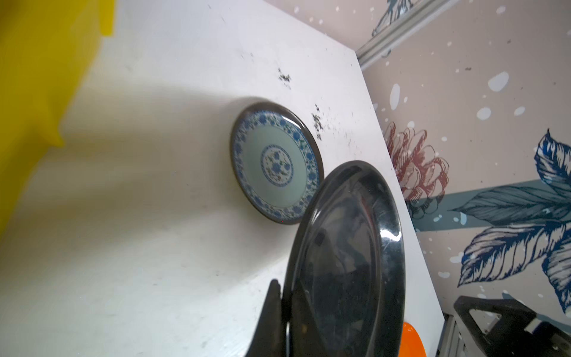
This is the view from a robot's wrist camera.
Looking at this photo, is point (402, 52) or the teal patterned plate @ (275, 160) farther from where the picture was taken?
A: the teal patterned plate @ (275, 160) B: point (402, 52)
B
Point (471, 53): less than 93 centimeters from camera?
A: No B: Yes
B
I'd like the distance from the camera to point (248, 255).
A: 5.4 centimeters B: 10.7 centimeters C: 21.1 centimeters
C
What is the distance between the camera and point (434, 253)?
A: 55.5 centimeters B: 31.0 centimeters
A
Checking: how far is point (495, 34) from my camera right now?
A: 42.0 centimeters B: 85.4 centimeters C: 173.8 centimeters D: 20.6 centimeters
A
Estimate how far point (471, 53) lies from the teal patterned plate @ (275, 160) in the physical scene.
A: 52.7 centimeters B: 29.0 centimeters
A
